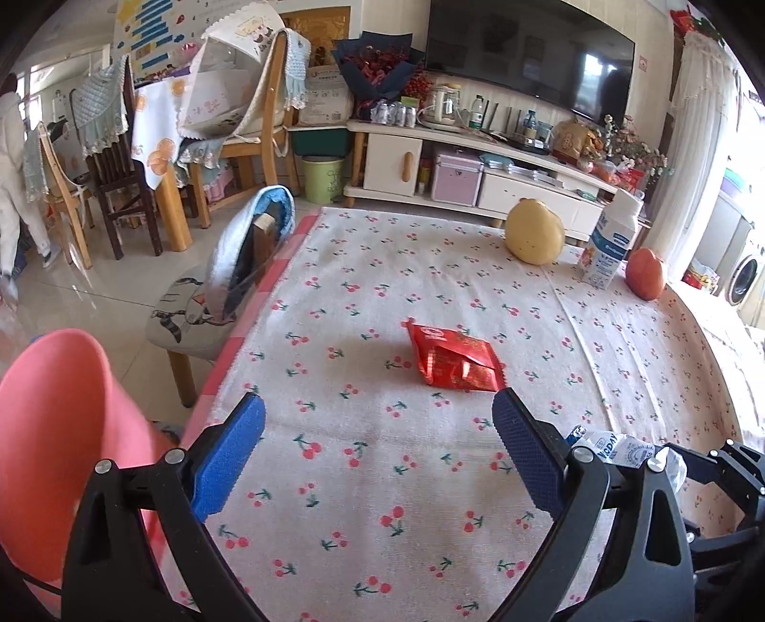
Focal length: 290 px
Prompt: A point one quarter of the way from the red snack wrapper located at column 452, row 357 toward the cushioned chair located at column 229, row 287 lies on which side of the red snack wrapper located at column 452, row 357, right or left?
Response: left

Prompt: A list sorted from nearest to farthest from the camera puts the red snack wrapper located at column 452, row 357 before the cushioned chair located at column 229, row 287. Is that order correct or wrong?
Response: correct

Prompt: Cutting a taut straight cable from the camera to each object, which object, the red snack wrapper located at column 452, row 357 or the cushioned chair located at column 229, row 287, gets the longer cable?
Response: the cushioned chair

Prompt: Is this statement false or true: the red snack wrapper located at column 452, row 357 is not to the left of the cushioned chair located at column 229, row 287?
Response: true

